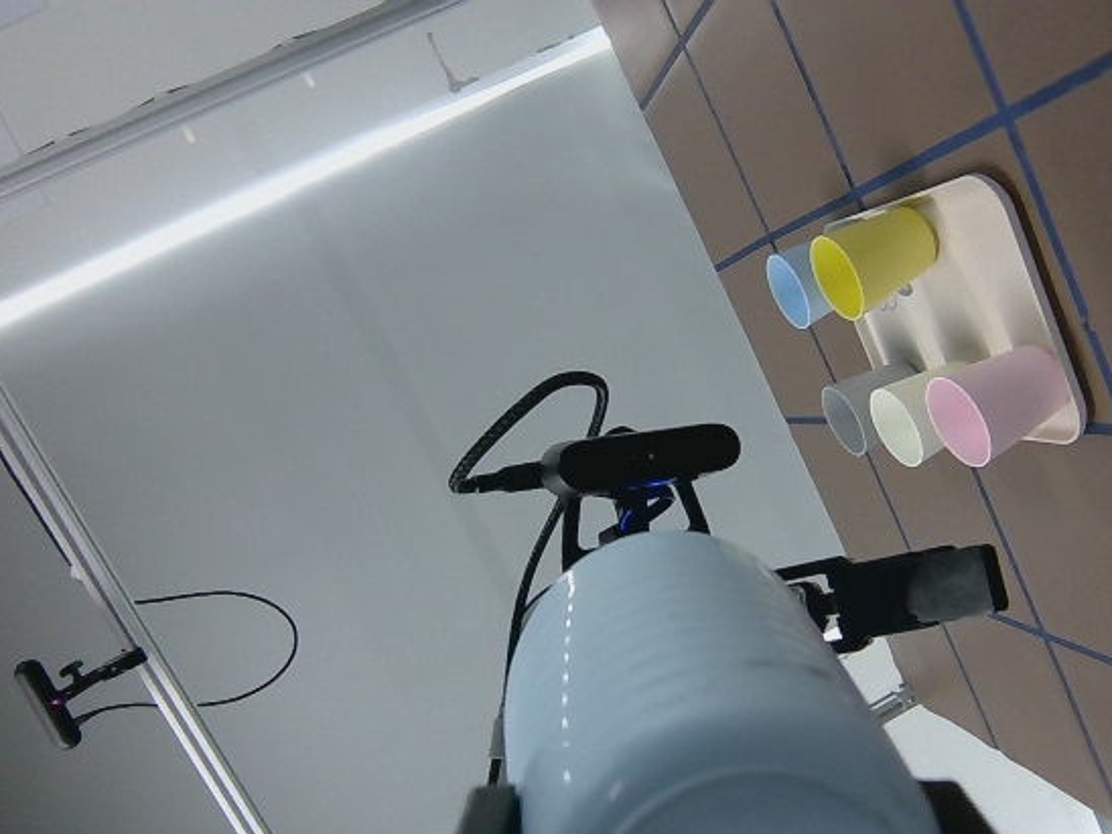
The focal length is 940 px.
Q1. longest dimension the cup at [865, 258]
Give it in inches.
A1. 4.0 in

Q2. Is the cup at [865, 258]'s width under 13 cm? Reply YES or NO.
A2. YES

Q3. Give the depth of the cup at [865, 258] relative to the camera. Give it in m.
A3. 0.768 m

